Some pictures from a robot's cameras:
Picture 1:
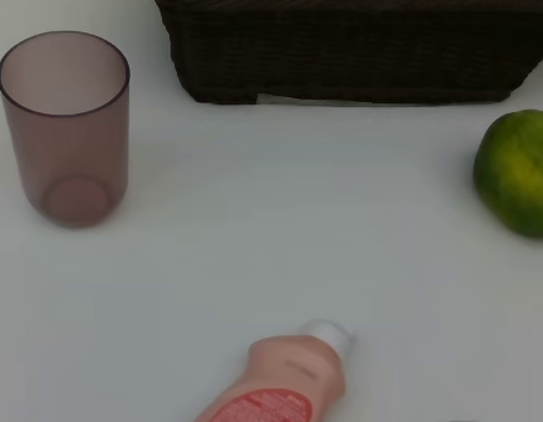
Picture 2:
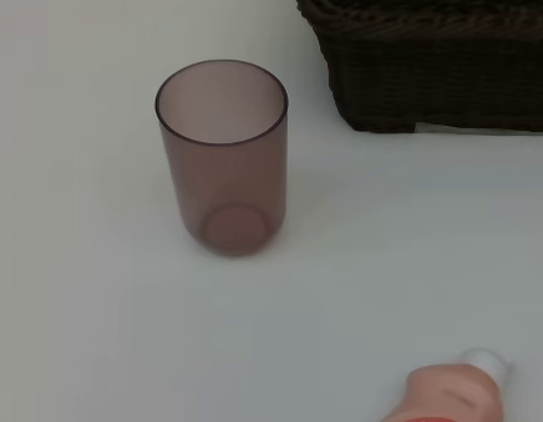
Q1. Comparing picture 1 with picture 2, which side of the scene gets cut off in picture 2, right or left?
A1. Right

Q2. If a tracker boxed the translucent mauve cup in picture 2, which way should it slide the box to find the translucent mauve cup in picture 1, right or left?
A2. Left

